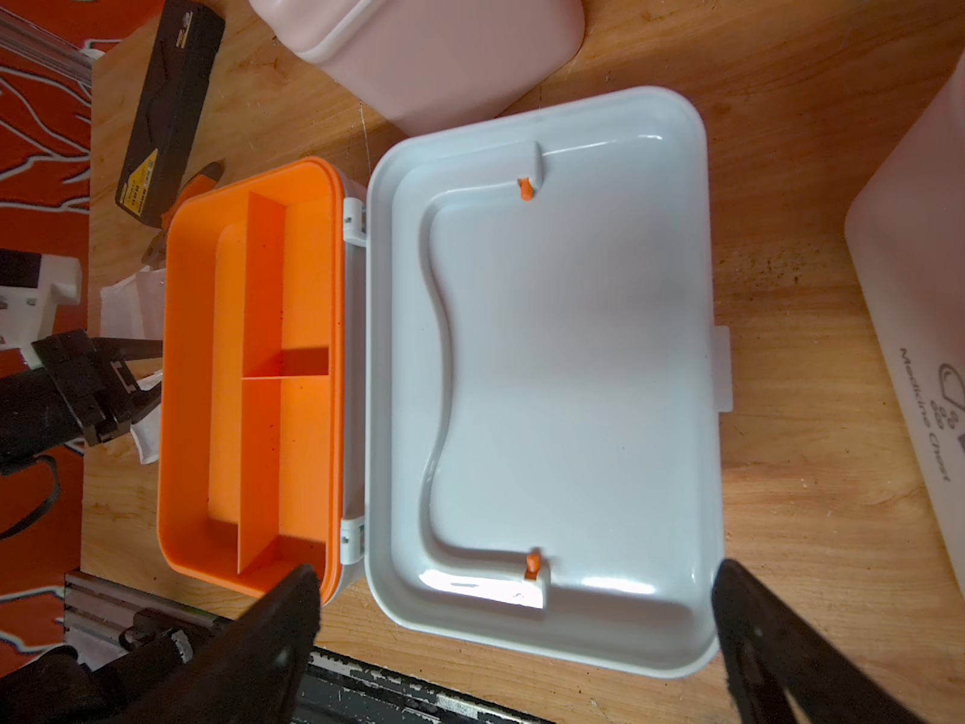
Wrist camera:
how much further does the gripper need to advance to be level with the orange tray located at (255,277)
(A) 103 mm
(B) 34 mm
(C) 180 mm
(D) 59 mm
(C) 180 mm

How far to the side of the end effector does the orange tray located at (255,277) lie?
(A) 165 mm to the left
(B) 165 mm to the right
(A) 165 mm to the left

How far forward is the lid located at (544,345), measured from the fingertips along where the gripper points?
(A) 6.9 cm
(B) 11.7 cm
(B) 11.7 cm

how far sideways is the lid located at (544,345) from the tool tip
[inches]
0.4 in to the right

